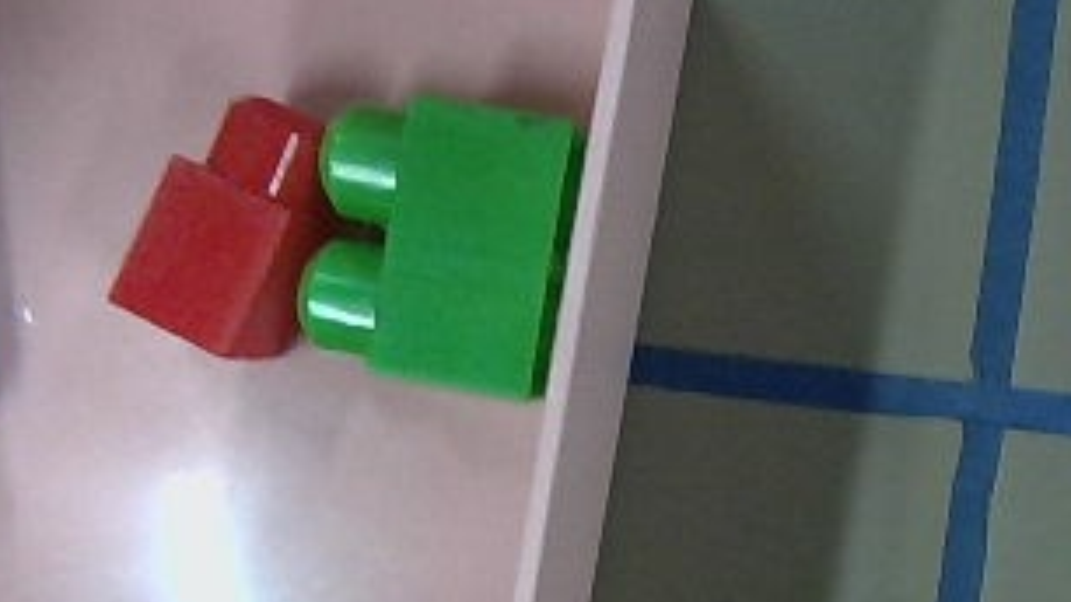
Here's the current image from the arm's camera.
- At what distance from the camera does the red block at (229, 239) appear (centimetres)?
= 37
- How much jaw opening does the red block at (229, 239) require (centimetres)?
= 4
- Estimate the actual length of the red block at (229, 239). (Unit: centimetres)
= 6
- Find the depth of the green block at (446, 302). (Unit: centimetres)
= 36
